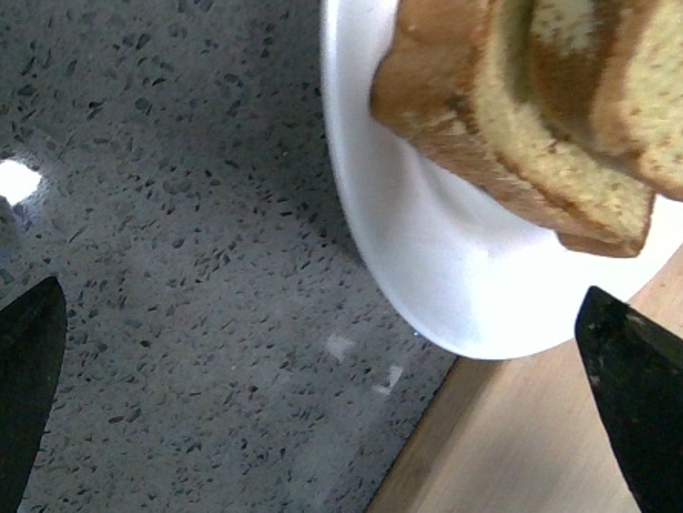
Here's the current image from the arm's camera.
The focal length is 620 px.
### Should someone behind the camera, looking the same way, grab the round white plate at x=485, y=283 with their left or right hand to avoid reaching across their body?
right

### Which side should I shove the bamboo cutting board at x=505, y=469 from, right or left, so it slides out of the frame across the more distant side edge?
right

